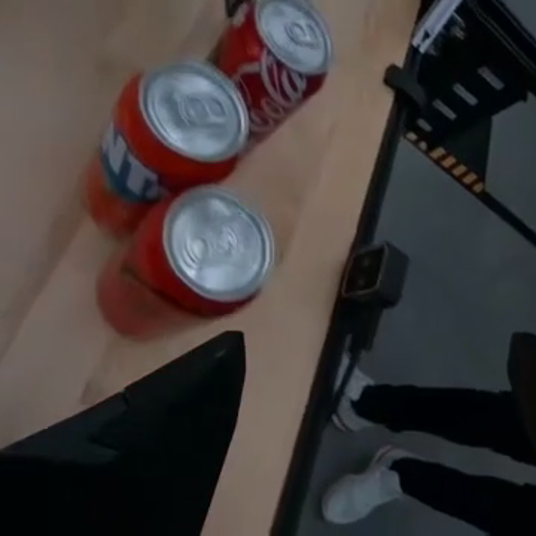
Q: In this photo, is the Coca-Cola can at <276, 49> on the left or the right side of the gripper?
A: left
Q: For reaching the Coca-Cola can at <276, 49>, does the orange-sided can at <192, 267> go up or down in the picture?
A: up
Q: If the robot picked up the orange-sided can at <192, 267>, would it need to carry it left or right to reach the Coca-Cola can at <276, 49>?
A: right
